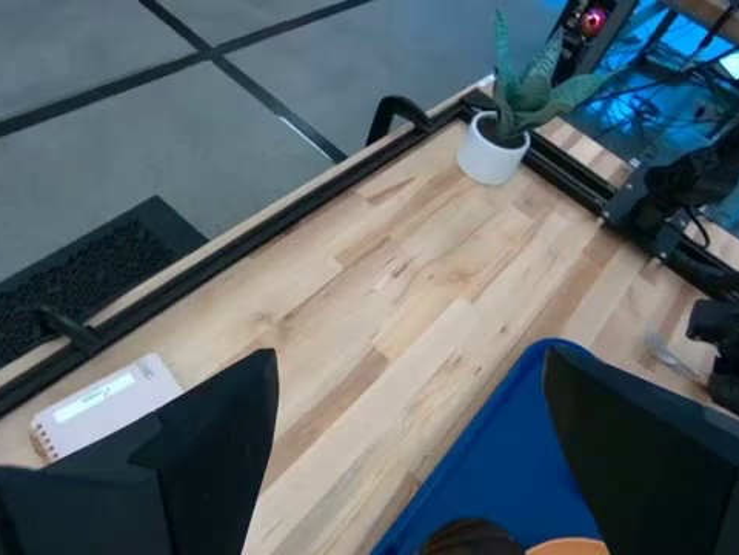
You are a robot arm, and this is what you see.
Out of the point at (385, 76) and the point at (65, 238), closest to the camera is the point at (65, 238).
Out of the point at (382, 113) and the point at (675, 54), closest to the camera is the point at (382, 113).
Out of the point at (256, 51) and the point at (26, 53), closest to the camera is the point at (26, 53).
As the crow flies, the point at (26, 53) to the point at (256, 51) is 0.95 metres.
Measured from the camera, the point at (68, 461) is 0.06 metres away.
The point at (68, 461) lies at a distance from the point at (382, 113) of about 0.86 metres.
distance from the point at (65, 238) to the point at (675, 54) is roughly 3.12 metres
